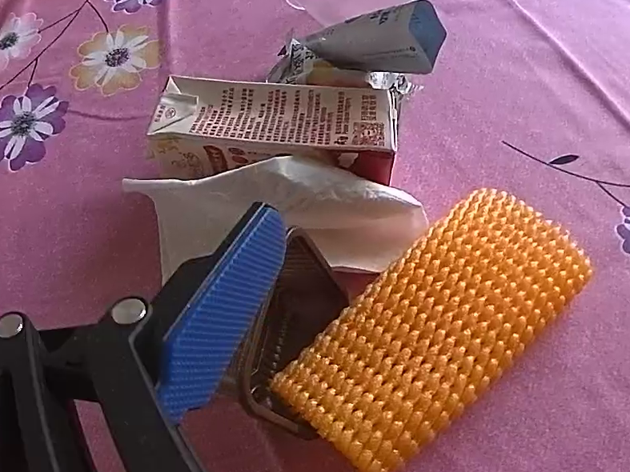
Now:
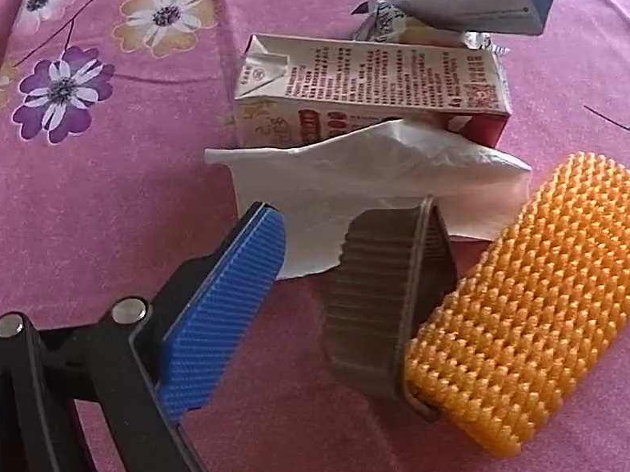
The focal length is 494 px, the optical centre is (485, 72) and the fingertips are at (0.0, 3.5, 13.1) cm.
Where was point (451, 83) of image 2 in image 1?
[341, 122]
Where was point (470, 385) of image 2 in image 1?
[336, 408]
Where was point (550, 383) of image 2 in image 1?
[417, 414]
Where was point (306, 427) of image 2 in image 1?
[202, 437]
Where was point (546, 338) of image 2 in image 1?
[417, 371]
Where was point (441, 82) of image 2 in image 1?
[332, 120]
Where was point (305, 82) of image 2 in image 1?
[209, 121]
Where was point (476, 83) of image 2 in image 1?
[366, 121]
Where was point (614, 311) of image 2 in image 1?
[497, 349]
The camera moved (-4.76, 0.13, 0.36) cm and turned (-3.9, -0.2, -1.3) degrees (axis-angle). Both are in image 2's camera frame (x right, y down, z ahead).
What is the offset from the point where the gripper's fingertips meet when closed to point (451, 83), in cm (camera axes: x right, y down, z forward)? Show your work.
Match in image 1: (341, 122)
Lens distortion: small
Corrected for the turn = (341, 122) rotated by (3.9, 0.2, 1.3) degrees = (343, 85)
Shift in x = 343 − 451 = -108 px
Pixels from centre = 343 − 485 = -142 px
Depth = (focal length × move right − pixels from centre × move ahead) ÷ shift = (494 × (-4.76) − (-142) × 0.36) ÷ (-108) = (-2351.44 − (-51.12)) ÷ (-108) = -2300.32 ÷ (-108) = 21.3 cm
Right of the camera = (x − centre x) × depth ÷ focal length = (451 − 485) × 21.3 ÷ 494 = -1.5 cm
Down from the camera = (y − centre y) × depth ÷ focal length = (83 − 72) × 21.3 ÷ 494 = 0.5 cm
From the fingertips = (right, down, depth) − fingertips = (-1.5, 0.5, 21.3) − (0.0, 3.5, 13.1) = (-1.5, -3.0, 8.2) cm
If I closed now, would that point be between the fingertips? no
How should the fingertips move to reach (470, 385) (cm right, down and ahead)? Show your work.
Match in image 1: (336, 408)
Lens distortion: too large to triangulate
Estimated depth ≈ 13.7 cm
Right of the camera ≈ -0.5 cm
Down from the camera ≈ 10.2 cm
From the fingertips = (right, down, depth) − fingertips = (-0.5, 10.2, 13.7) − (0.0, 3.5, 13.1) = (-0.5, 6.7, 0.6) cm
If I closed now, would that point be between the fingertips? no
